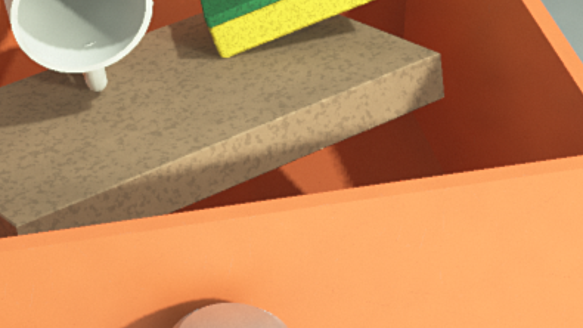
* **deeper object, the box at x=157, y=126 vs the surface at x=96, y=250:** box at x=157, y=126
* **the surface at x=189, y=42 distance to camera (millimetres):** 981
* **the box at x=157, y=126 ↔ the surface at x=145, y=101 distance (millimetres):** 32
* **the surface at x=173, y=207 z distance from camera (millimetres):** 861
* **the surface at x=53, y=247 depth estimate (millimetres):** 752
